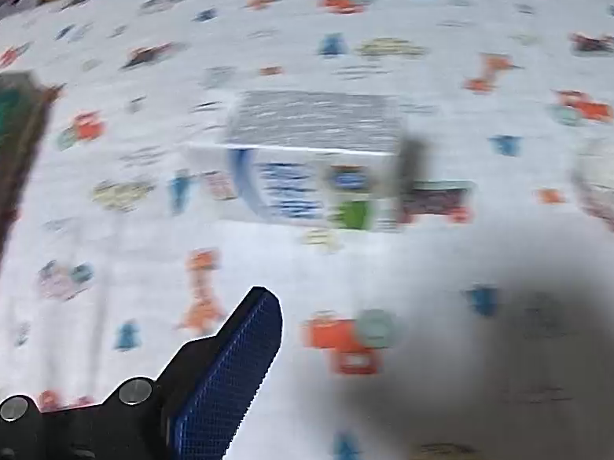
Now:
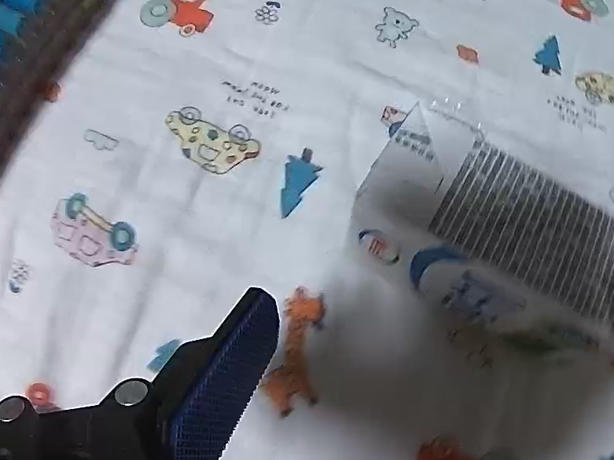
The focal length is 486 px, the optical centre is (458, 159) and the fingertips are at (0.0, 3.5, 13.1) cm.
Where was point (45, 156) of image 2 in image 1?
[21, 253]
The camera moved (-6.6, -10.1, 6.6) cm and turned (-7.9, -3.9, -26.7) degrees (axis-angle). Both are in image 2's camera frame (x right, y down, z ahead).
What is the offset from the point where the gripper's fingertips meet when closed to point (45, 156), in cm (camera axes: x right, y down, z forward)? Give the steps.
Same point in image 1: (21, 253)
Lens distortion: too large to triangulate
Depth ≈ 16.9 cm
Right of the camera ≈ -19.6 cm
Down from the camera ≈ -0.2 cm
From the fingertips = (right, down, depth) − fingertips = (-19.6, -0.2, 16.9) − (0.0, 3.5, 13.1) = (-19.6, -3.7, 3.8) cm
Would closing now pinch that exact spot? no
